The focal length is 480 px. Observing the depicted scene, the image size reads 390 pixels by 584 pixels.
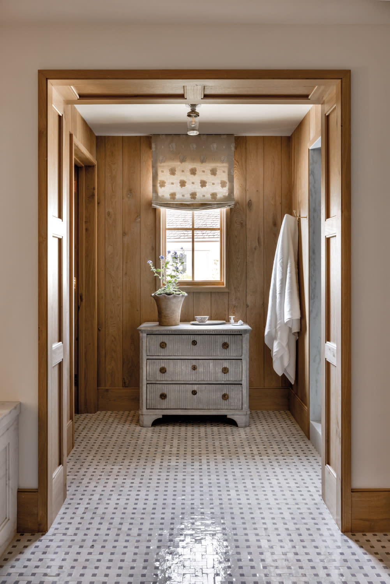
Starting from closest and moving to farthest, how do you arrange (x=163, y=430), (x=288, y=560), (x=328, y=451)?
(x=288, y=560) → (x=328, y=451) → (x=163, y=430)

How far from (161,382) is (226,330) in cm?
70

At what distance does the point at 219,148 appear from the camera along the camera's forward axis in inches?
170

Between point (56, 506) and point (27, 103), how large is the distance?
80.9 inches

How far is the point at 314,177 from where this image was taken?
3656 mm

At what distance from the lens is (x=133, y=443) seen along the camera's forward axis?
3576 mm

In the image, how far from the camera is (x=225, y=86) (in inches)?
95.3

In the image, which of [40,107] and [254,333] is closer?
[40,107]

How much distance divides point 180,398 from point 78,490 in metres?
1.33

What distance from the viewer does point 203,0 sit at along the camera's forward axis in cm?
220

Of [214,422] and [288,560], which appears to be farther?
[214,422]

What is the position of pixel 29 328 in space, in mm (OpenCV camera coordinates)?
(-816, 178, 2346)

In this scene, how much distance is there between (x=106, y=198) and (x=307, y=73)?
2510 millimetres

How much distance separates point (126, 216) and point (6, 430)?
2614 mm

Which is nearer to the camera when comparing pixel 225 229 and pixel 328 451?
pixel 328 451

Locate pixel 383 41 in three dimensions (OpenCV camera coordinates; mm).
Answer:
(919, -1217, 2314)

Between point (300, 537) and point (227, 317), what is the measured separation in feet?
7.77

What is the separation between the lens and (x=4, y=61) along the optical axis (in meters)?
2.31

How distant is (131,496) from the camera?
2705 millimetres

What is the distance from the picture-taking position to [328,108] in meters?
2.55

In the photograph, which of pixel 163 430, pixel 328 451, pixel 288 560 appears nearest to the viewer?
pixel 288 560

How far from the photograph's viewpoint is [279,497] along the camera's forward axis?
2703mm

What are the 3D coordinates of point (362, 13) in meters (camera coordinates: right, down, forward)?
(0.80, -1.32, 2.26)
